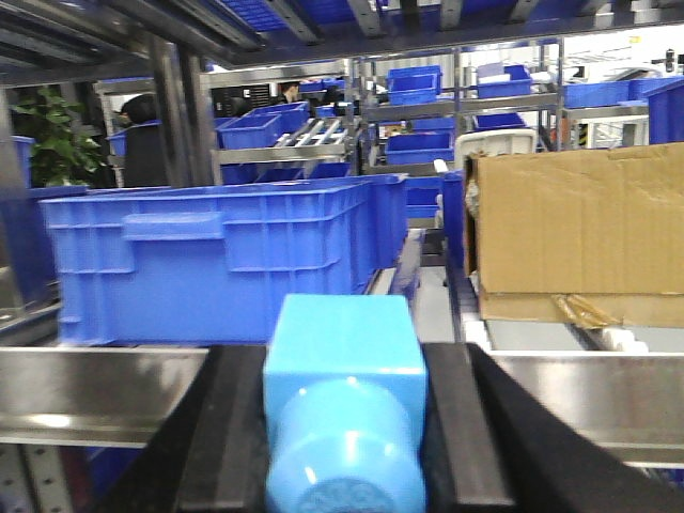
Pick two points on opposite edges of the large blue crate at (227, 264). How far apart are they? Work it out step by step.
Physical span ~ 32.2 cm
Edge pixels: (59, 274), (357, 257)
Apparent span = sqrt((357 - 59)**2 + (274 - 257)**2) = 298 px
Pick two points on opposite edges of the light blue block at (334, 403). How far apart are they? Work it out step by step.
Physical span ~ 2.8 cm
Edge pixels: (265, 403), (424, 403)
Apparent span = 424 - 265 = 159 px
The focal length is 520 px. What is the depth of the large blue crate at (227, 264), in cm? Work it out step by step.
Distance from the camera = focal length * physical span / apparent span = 520 * 32.2 / 298 = 56.2 cm
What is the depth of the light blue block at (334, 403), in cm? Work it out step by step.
Distance from the camera = focal length * physical span / apparent span = 520 * 2.8 / 159 = 9.2 cm
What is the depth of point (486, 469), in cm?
7.8
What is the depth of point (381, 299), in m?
0.12
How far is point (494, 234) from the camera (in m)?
0.58
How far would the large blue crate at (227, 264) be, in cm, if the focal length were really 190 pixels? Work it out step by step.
Distance from the camera = focal length * physical span / apparent span = 190 * 32.2 / 298 = 20.5 cm
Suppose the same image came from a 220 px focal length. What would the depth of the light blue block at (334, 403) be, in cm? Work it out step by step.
Distance from the camera = focal length * physical span / apparent span = 220 * 2.8 / 159 = 3.9 cm
